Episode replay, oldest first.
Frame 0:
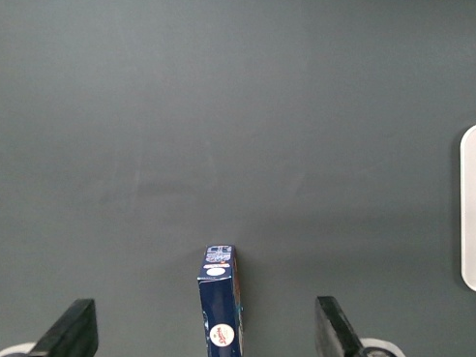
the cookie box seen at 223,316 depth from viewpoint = 48.5 cm
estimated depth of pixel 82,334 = 13.5 cm
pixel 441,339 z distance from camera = 61.6 cm
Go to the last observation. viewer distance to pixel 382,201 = 58.2 cm
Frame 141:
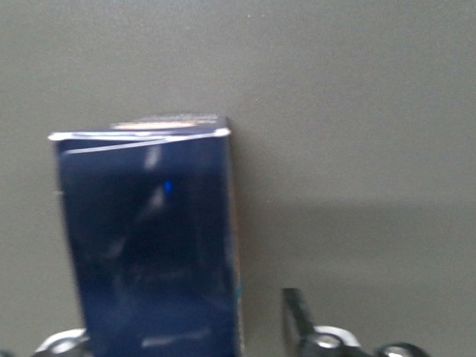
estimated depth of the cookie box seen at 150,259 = 9.6 cm
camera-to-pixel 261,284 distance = 22.4 cm
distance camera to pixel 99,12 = 19.4 cm
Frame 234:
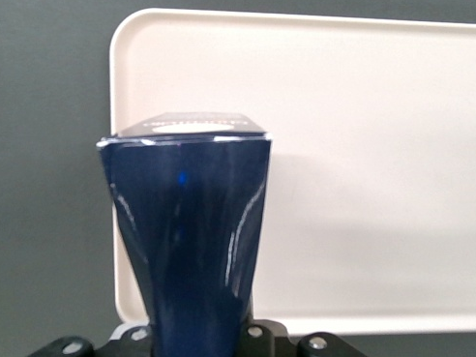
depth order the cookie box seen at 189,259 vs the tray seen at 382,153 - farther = the tray
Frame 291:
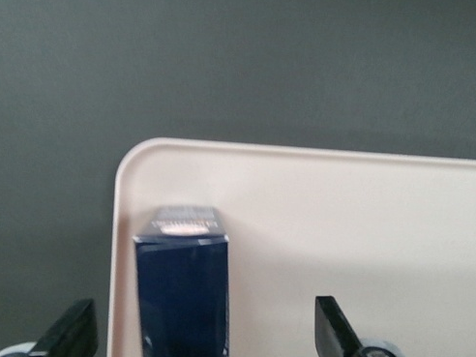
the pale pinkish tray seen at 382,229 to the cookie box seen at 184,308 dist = 20.3 cm
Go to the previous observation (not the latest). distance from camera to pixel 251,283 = 11.0 cm
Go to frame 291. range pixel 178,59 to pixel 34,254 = 18.3 cm
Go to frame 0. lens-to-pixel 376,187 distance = 57.9 cm
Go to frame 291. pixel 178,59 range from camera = 28.8 cm
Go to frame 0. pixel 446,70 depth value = 55.2 cm
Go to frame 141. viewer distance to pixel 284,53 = 19.9 cm
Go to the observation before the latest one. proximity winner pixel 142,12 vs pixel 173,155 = pixel 173,155
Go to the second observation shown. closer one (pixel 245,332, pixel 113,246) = pixel 113,246
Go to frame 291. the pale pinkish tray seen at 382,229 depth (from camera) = 31.4 cm
